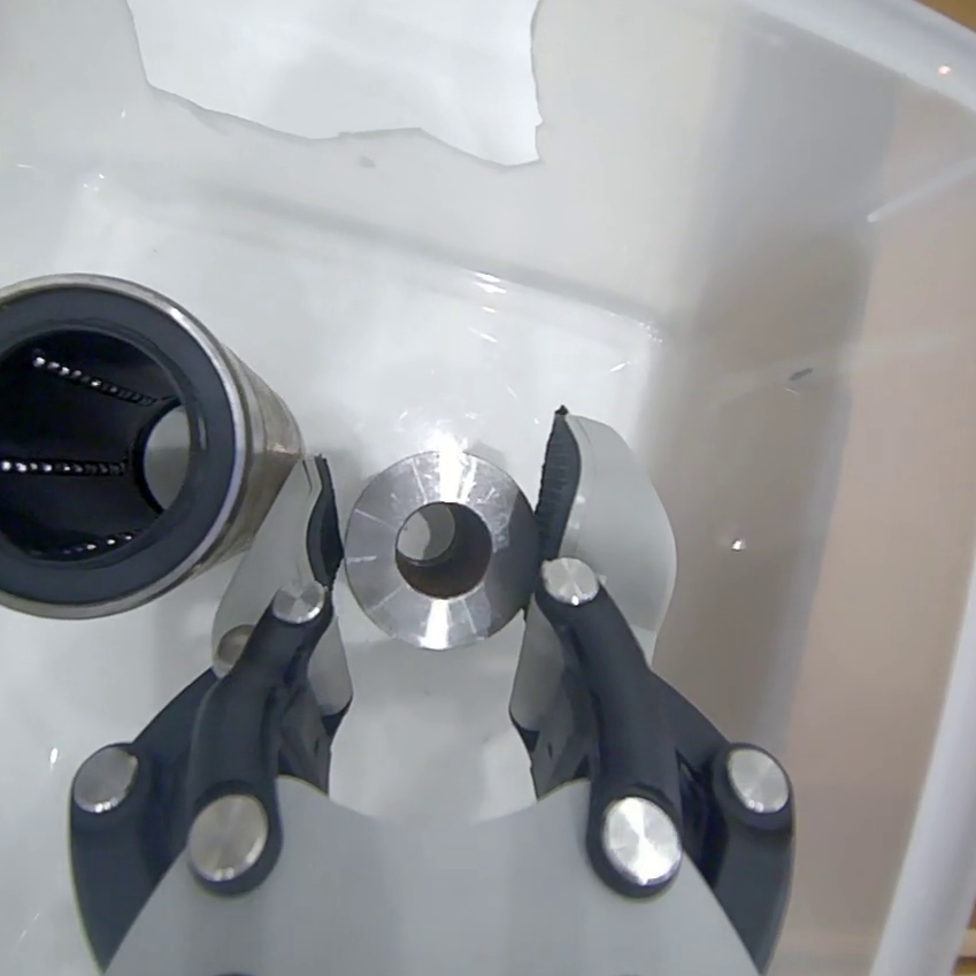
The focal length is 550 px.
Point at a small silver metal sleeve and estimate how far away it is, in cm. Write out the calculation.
Pixel: (440, 567)
Endpoints: (441, 451), (441, 648)
Apparent span = 648 - 451 = 197 px
Actual span ≈ 3.7 cm
Distance from the camera = focal length * actual span / apparent span = 550 * 3.7 / 197 = 10.3 cm
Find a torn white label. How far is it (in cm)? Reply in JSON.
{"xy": [340, 27], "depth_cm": 8.9}
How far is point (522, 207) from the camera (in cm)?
12.9
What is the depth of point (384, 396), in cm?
15.7
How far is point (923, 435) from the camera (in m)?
0.083
